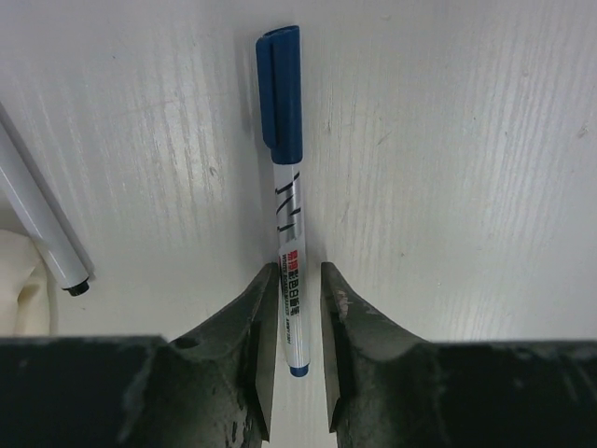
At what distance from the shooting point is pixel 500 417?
30 mm

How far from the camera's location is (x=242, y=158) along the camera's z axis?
0.129 meters

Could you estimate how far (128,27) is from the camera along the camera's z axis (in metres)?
0.109

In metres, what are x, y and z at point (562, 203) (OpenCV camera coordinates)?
(0.108, -0.008, 0.150)

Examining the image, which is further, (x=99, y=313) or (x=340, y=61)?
(x=99, y=313)

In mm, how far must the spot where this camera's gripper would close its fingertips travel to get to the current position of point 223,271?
30

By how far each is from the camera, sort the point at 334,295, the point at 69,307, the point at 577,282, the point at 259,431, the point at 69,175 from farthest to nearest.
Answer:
the point at 577,282, the point at 69,307, the point at 69,175, the point at 334,295, the point at 259,431

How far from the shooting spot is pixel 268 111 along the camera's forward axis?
0.376 ft

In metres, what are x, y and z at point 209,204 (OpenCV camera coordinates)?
(-0.035, -0.007, 0.135)

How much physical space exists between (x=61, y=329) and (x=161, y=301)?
45 mm

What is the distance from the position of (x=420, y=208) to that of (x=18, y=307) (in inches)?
6.12

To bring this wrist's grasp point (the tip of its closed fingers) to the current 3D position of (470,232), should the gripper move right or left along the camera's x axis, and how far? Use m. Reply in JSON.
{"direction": "right", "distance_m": 0.072}

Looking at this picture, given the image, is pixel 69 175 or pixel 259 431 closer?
pixel 259 431

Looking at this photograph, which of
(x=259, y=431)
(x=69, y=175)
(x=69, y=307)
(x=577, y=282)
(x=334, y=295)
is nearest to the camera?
(x=259, y=431)

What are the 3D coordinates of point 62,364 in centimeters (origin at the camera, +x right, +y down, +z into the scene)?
(-2.2, 1.3, 3.3)

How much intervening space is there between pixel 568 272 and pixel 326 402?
132 millimetres

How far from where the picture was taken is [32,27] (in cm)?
10.7

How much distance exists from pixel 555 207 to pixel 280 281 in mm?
118

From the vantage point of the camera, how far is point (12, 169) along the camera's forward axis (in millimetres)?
118

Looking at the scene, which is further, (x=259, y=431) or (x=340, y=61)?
(x=340, y=61)

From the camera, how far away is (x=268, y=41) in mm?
106

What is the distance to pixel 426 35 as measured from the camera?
0.387 ft

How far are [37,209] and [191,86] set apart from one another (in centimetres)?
6.8

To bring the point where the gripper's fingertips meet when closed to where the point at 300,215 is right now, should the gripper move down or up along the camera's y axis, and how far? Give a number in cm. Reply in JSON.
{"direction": "up", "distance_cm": 2.2}

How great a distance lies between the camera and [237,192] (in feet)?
0.441

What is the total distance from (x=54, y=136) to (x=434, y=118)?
130mm

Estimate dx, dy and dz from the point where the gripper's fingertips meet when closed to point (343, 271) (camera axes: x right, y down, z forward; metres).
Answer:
(0.019, 0.001, 0.004)
